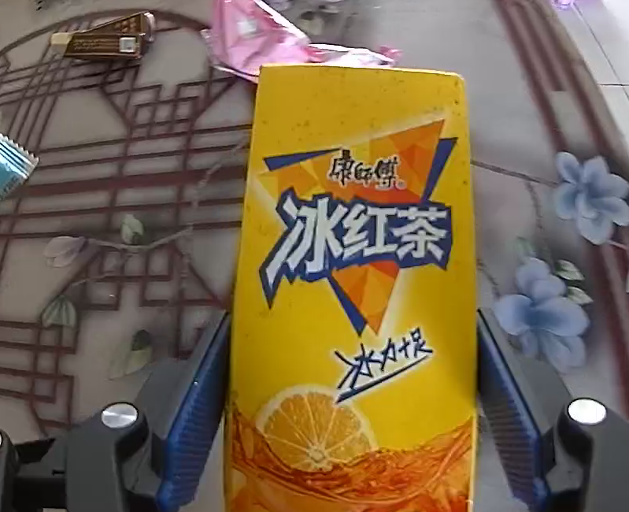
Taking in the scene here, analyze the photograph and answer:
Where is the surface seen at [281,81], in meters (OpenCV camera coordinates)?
(-0.008, -0.041, 0.110)

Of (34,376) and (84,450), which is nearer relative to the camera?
(84,450)

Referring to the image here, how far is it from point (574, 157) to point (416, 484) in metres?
0.260

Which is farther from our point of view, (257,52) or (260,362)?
(257,52)

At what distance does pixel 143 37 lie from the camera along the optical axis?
13.72 inches

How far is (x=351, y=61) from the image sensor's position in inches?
10.73

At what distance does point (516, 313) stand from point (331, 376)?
0.177 m

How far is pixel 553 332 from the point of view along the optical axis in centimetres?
23.4

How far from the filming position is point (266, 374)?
0.098m

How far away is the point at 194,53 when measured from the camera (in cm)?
35.7

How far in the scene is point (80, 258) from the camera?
0.285 m

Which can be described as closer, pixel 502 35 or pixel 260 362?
pixel 260 362

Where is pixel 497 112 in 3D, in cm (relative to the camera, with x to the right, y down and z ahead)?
(12.2, -9.5, 29.9)

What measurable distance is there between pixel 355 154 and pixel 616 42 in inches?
67.63

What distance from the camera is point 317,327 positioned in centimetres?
9.9

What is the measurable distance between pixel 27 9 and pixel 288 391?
22.20 inches

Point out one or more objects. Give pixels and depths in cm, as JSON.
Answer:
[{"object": "upright yellow tea carton", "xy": [349, 325], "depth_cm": 9.9}, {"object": "worktop", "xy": [105, 144], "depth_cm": 32.4}]

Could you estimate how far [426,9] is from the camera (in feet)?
1.156
